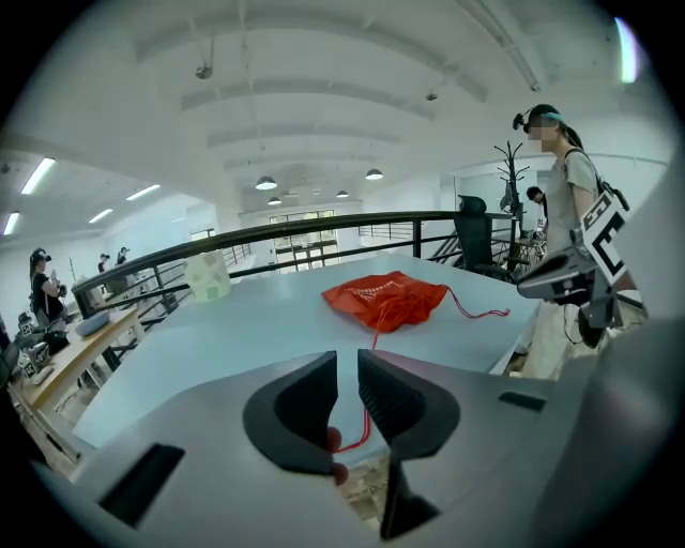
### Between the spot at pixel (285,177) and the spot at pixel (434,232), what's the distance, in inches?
191.9in

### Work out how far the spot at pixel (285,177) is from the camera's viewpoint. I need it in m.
It's about 4.830m away.

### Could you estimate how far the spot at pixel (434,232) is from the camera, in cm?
It's about 324.8cm away.

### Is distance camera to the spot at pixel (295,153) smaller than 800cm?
Yep.

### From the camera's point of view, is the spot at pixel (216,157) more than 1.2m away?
Yep.

